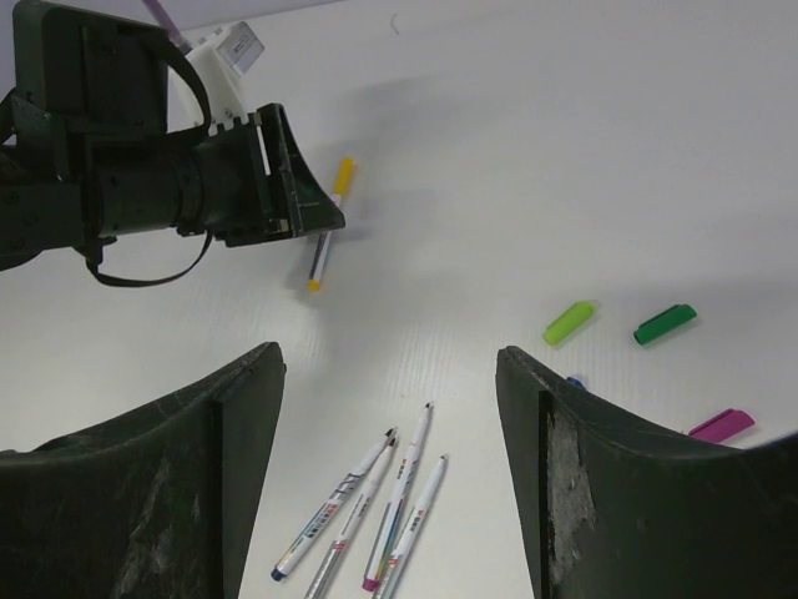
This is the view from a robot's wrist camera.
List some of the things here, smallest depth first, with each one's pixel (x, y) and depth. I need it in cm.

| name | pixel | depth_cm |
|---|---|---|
| pink marker cap | [731, 422] | 30.1 |
| white marker | [398, 558] | 32.9 |
| dark green marker cap | [675, 316] | 33.5 |
| white marker | [389, 529] | 33.8 |
| white marker | [365, 501] | 35.4 |
| light green marker cap | [580, 311] | 35.6 |
| white marker | [317, 524] | 35.8 |

